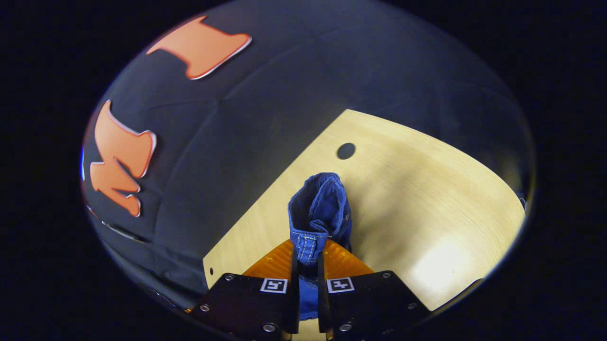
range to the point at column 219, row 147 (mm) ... 323
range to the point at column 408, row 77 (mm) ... 309
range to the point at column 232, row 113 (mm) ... 289
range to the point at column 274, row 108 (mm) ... 337
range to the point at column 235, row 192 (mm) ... 446
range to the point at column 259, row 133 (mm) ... 362
